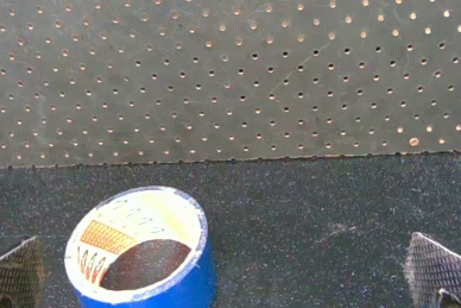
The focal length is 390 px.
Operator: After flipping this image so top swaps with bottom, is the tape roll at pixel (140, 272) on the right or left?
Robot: left
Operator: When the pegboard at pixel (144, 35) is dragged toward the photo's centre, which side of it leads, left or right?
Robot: right
